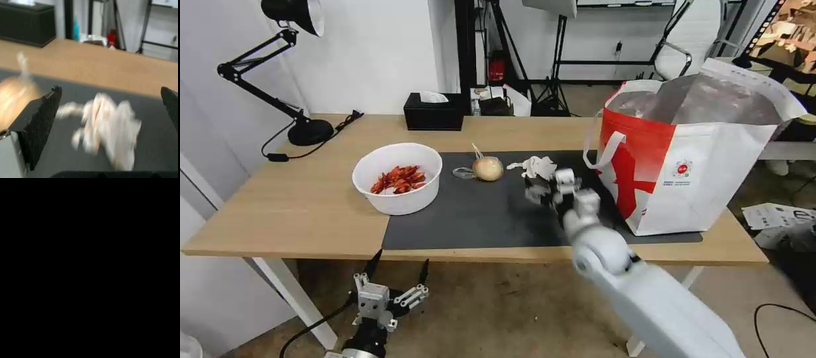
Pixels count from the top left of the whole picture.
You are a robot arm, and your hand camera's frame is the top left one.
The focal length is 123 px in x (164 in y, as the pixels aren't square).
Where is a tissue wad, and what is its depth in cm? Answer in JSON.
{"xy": [105, 126], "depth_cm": 19.4}
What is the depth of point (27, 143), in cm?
7.1
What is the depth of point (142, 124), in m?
0.238
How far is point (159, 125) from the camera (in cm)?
24.1
